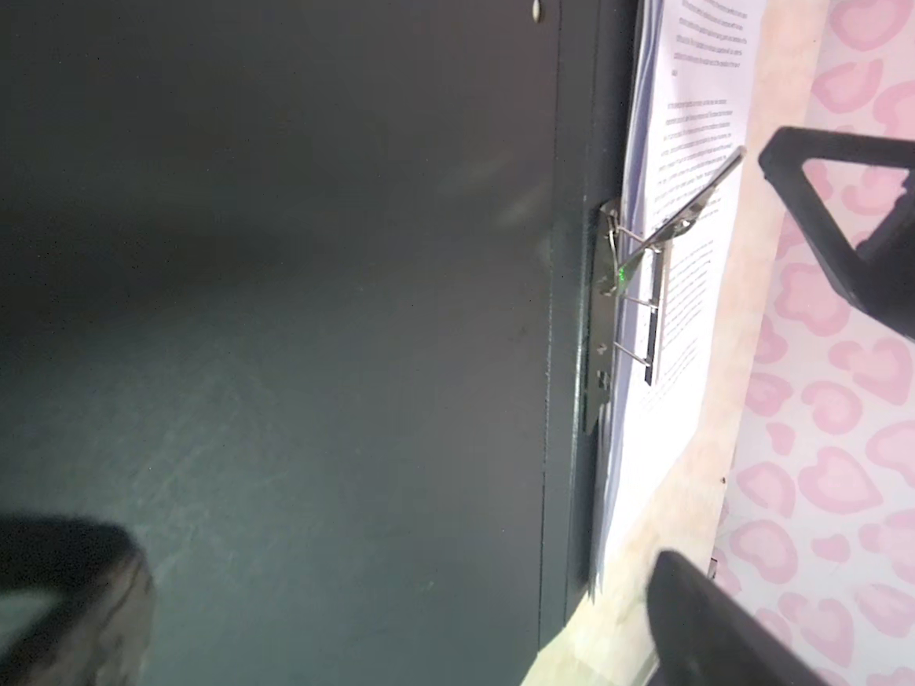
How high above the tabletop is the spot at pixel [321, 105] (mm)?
0 millimetres
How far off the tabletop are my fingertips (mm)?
36 millimetres
